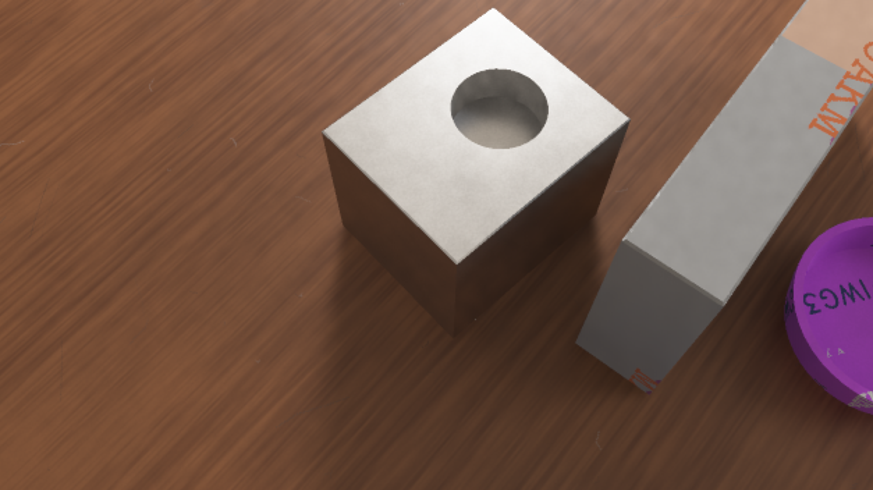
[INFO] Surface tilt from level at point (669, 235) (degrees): 0 deg
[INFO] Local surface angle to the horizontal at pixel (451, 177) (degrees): 0 deg
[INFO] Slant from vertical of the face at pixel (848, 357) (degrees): 90 deg
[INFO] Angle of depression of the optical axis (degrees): 64 deg
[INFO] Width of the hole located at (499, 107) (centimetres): 3 cm
